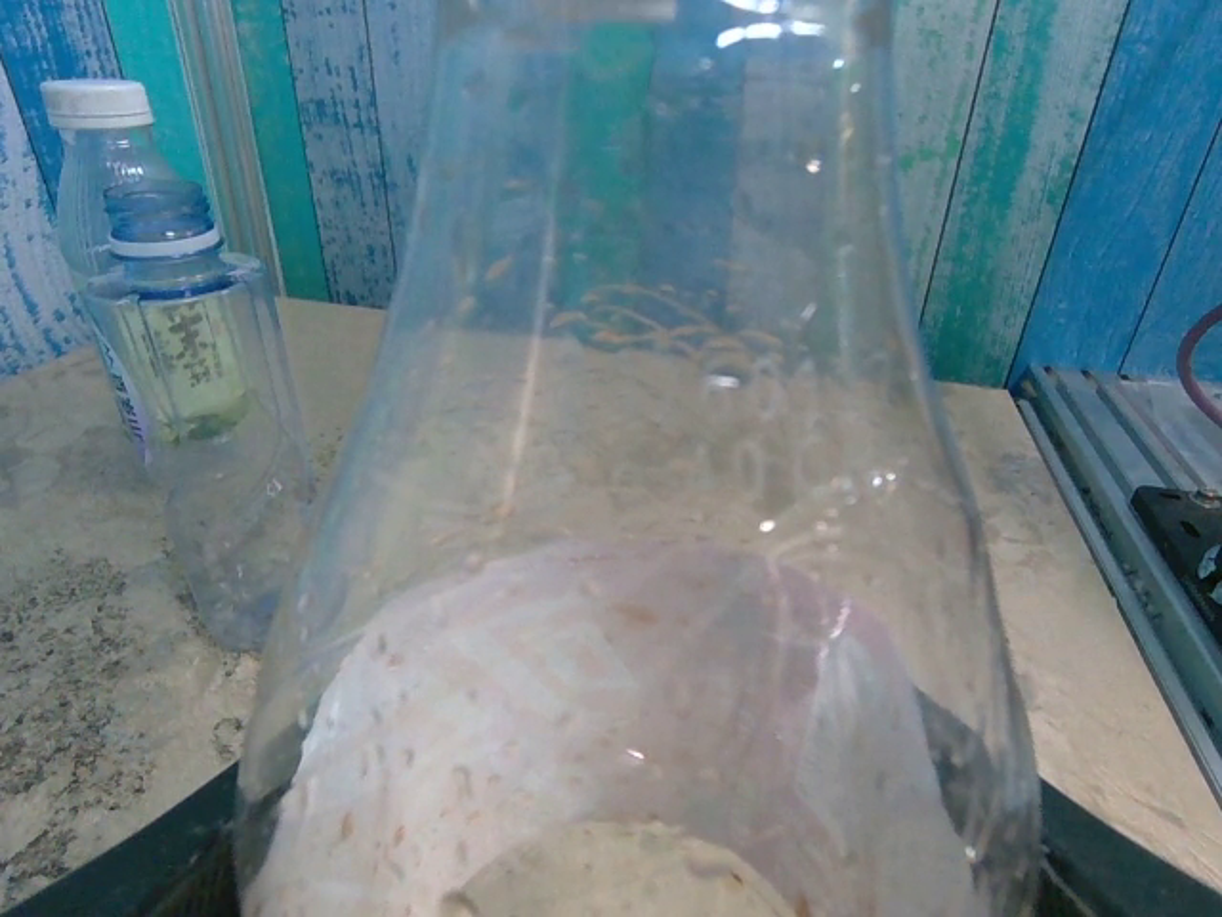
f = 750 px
Operator: Would you be wrong to say the plain white cap at (79, 104) is in neither the centre nor the right of the picture?
Robot: no
Operator: Should the robot plan a wider path for the plain white cap at (79, 104) than for the bottle at (226, 459)?
Robot: no
